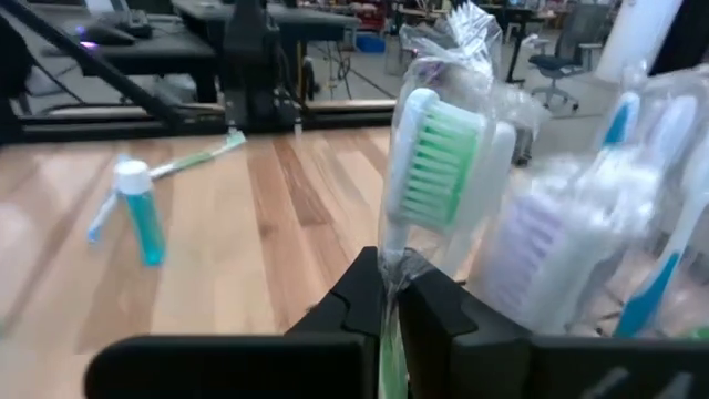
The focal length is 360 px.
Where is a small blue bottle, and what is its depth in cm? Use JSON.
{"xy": [131, 172], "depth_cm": 28.7}
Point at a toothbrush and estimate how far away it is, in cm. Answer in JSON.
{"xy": [640, 306], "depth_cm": 15.5}
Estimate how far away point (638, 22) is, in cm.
444.1
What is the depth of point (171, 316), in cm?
27.9
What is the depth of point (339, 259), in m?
0.35
